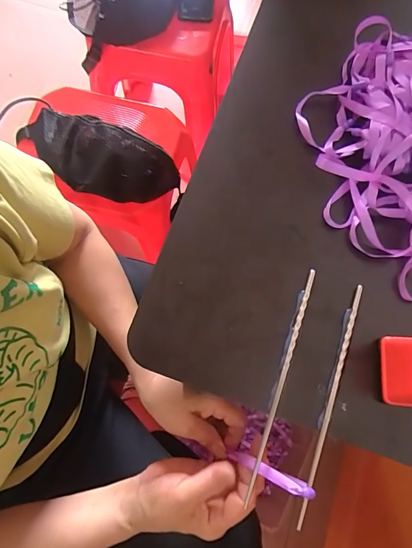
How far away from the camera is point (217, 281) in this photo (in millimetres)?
369

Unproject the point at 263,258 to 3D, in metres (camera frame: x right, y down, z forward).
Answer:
(0.059, -0.016, 0.374)

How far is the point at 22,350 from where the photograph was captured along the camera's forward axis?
12.38 inches

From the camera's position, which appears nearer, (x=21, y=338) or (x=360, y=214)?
(x=21, y=338)

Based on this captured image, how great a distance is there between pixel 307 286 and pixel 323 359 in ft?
0.24

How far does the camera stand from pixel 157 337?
13.84 inches

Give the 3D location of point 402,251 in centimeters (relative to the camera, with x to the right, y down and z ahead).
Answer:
(20.0, -2.3, 37.1)

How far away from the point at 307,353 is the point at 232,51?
1138 mm

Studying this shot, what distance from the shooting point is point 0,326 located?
11.57 inches

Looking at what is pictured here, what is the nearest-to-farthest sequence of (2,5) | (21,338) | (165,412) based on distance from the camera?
(21,338) < (165,412) < (2,5)

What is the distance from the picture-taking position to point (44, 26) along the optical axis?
4.641 feet

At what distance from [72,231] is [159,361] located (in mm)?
176

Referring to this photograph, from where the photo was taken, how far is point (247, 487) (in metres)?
0.34

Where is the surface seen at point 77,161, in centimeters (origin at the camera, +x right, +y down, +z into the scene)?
(-23.2, -20.3, 65.9)

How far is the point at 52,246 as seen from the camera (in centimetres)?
38.0

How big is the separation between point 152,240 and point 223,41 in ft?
2.25

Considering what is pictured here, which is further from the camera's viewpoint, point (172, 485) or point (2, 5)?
point (2, 5)

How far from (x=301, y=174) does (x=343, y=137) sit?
2.65 inches

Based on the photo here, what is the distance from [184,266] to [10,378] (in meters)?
0.18

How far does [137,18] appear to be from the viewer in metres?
0.81

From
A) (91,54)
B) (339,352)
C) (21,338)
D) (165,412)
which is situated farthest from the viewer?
(91,54)

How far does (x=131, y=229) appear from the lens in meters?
0.72
